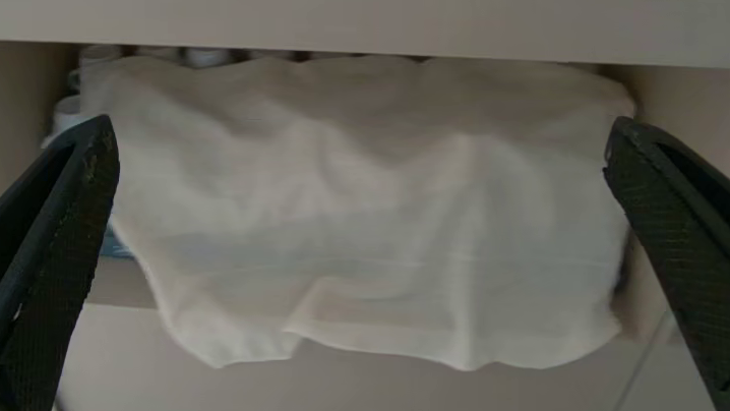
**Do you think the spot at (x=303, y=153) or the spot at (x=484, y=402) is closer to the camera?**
The nearer one is the spot at (x=303, y=153).

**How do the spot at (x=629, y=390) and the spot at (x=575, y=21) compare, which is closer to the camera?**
The spot at (x=575, y=21), I think.

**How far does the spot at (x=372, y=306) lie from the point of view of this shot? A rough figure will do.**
85cm.

